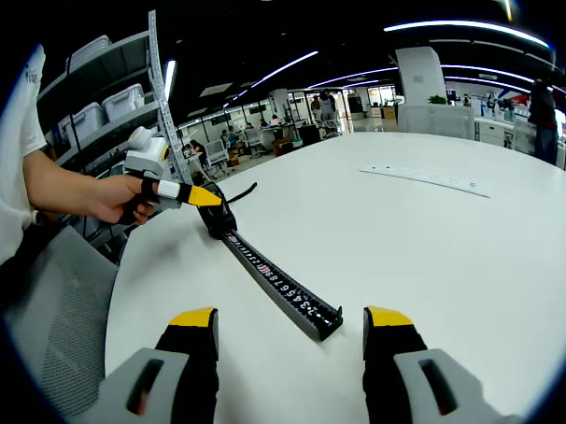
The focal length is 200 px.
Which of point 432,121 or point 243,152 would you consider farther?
point 243,152

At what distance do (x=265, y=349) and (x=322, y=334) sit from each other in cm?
4.8

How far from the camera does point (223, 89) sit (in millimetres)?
4678

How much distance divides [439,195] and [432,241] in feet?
0.426

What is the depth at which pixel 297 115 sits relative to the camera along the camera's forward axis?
5369 mm

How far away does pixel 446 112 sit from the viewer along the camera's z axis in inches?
23.82

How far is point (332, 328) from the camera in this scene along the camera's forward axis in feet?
0.413

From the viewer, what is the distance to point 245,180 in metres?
0.595

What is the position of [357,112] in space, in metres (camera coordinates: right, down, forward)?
(2.131, -2.927, 4.958)

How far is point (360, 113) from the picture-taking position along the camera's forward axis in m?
4.925

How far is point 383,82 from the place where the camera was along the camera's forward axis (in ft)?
14.263

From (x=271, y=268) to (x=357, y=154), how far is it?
0.497 meters

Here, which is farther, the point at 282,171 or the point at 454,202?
the point at 282,171

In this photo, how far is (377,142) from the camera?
2.215 feet

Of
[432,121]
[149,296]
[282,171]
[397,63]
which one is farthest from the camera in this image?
[397,63]

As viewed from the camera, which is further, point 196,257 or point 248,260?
point 196,257

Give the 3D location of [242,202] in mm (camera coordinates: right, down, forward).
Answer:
(-91, -22, 436)

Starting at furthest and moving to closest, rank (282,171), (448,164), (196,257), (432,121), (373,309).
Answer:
1. (432,121)
2. (282,171)
3. (448,164)
4. (196,257)
5. (373,309)

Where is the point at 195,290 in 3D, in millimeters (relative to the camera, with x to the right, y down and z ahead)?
(-108, 95, 211)

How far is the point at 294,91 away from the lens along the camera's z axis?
5.267m

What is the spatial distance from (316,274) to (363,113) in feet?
19.876

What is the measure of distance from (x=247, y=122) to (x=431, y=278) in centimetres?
620.8

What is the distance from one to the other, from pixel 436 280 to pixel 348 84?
21.418ft
